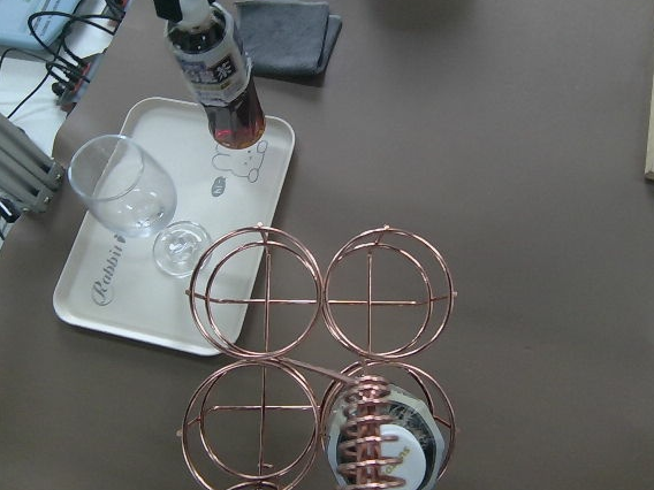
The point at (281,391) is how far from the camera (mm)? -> 561 mm
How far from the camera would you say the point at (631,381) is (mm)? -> 540 mm
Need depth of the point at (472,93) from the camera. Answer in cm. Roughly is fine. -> 68 cm
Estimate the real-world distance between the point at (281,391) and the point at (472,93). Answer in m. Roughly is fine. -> 0.43 m
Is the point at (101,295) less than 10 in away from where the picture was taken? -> no
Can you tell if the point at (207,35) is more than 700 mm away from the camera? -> no
